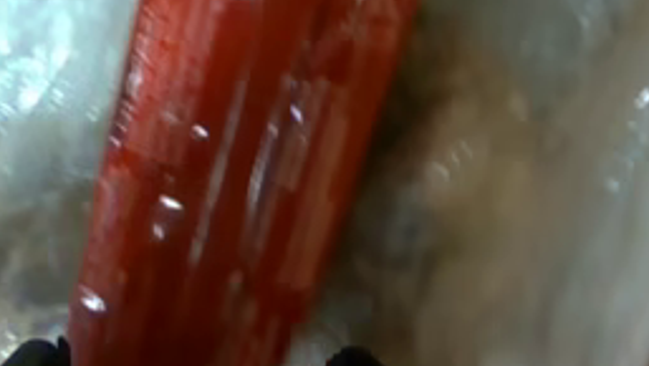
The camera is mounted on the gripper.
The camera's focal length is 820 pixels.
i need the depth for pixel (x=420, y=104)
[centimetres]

I'd say 9.5 centimetres.

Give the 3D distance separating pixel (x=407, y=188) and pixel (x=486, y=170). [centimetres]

They're about 0.9 centimetres apart.

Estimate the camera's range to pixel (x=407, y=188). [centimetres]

Maybe 9.6 centimetres.

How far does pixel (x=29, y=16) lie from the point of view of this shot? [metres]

It's 0.109 metres away.

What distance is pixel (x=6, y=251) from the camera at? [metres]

I'd estimate 0.114 metres.

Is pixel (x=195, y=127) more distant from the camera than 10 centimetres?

No.

